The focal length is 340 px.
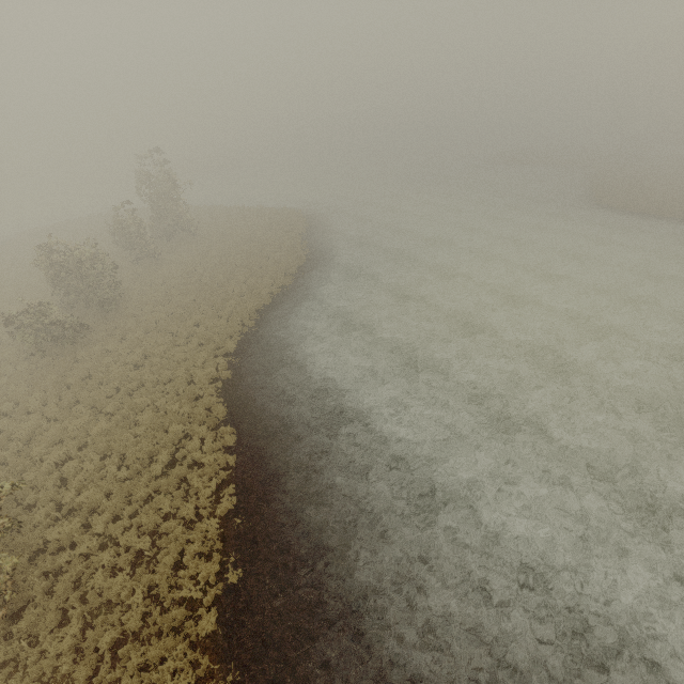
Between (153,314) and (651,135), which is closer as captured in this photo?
(153,314)

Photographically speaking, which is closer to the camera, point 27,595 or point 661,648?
point 661,648

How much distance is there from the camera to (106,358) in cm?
1817

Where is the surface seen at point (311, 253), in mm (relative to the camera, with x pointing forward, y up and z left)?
(30516, 7867, 2718)

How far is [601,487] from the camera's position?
12.2 m

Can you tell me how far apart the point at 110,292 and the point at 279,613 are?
68.0ft

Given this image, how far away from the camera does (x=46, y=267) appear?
67.3ft

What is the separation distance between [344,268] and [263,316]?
895 centimetres

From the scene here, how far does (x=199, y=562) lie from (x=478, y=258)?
28.3 m

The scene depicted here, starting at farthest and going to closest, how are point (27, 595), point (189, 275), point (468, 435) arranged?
point (189, 275), point (468, 435), point (27, 595)

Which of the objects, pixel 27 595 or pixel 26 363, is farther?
pixel 26 363

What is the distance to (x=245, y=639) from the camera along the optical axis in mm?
8945

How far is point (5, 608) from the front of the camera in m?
9.45

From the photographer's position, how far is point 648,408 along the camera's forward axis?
1520 cm

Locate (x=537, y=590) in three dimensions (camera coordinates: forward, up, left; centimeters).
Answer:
(973, -707, -555)

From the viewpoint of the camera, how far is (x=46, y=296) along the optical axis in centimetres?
2509

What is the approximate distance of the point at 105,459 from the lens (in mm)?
13664

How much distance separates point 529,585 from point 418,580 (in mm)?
3170

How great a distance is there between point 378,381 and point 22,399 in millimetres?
17135

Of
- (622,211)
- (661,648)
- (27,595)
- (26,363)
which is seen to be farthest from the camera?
(622,211)

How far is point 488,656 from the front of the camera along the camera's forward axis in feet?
28.2

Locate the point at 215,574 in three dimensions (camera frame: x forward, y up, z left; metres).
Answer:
(10.19, -6.92, 3.77)
